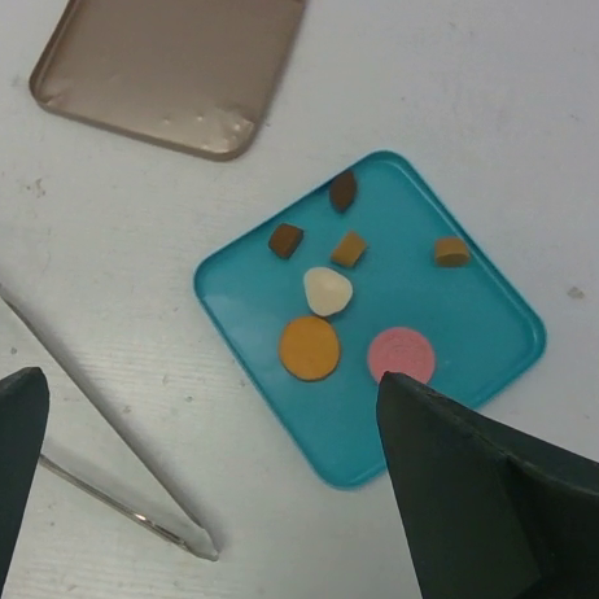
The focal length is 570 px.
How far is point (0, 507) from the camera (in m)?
0.12
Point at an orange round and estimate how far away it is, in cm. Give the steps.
Position in the image: (310, 349)
Edges: (309, 317), (309, 380)
Apparent size = 380 − 317 = 63 px
Real size ≈ 4.3 cm
Depth = focal length × real size / apparent size = 570 × 4.3 / 63 = 38.9 cm
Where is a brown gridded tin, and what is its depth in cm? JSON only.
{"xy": [157, 70], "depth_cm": 45.4}
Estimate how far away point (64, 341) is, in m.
0.40
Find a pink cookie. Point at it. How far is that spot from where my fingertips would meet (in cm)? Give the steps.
Where the fingertips would meet: pixel (208, 379), depth ≈ 14.9 cm
Pink cookie: pixel (401, 353), depth ≈ 37.9 cm
Ahead = object depth − fingertip depth = 37.9 − 14.9 = 23.0 cm
Right of the fingertips ≈ 12.5 cm
Down from the fingertips ≈ 1.1 cm
Total distance = √(ahead² + right² + down²) = √(23.0² + 12.5² + 1.1²) = 26.2 cm
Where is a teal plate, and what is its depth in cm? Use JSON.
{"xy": [459, 304], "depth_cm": 39.2}
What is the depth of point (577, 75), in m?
0.43
